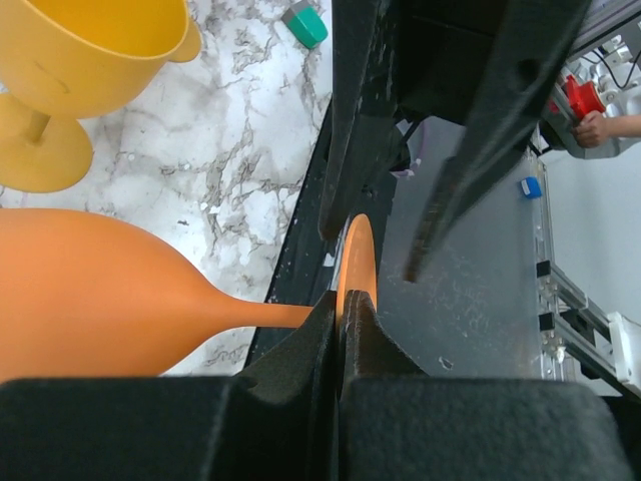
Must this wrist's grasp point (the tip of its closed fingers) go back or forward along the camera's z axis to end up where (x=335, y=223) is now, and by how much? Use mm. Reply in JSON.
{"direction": "forward", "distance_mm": 21}

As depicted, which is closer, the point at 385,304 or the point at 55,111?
the point at 55,111

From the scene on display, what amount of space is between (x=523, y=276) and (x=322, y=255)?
465 mm

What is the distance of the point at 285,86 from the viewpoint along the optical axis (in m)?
0.51

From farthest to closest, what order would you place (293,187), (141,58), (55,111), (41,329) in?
(293,187) > (55,111) > (141,58) > (41,329)

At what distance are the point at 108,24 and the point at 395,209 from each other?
0.39 metres

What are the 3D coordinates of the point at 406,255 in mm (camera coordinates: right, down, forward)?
(111, 19, 550)

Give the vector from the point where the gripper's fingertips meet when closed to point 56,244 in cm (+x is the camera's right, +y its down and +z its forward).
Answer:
(-10.0, -1.9, 1.1)

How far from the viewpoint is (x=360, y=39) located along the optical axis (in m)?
0.14

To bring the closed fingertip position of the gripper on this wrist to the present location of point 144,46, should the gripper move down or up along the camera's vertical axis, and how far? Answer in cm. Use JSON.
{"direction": "up", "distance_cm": 12.7}

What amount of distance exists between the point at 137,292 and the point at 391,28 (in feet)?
0.42

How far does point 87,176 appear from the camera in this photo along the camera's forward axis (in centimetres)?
34.0

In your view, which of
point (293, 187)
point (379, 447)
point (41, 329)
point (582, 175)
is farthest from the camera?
point (582, 175)

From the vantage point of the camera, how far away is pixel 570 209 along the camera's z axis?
2326 mm

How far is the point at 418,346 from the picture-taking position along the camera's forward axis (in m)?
0.51

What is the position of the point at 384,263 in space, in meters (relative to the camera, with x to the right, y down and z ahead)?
(0.077, 0.027, 0.517)

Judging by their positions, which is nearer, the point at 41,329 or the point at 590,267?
the point at 41,329

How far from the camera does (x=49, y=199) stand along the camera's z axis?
0.32 meters

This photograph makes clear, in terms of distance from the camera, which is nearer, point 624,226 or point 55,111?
point 55,111

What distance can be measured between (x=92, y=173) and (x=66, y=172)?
0.02m

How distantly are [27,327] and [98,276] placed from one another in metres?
0.03

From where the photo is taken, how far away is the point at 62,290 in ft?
0.49

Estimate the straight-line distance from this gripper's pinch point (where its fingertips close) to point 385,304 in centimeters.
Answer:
35.8

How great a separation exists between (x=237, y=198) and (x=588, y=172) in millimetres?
2515

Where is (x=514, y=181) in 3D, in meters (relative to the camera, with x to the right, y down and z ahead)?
(0.398, -0.120, 0.853)

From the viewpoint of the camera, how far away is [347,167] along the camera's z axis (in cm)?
15.9

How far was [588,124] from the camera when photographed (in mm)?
1240
